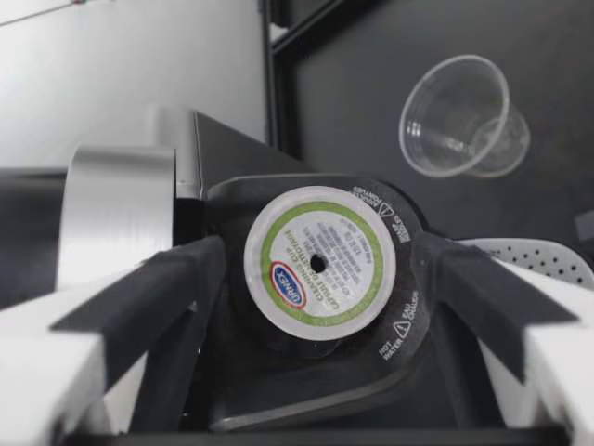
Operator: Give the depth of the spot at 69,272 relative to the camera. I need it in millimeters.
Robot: 179 millimeters
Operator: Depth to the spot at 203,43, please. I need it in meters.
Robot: 0.740 meters
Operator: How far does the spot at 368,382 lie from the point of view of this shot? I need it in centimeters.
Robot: 21.1 centimeters
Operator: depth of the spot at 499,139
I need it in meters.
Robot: 0.477 meters
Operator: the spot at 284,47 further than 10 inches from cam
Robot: yep
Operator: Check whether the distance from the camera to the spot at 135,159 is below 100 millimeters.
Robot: nope
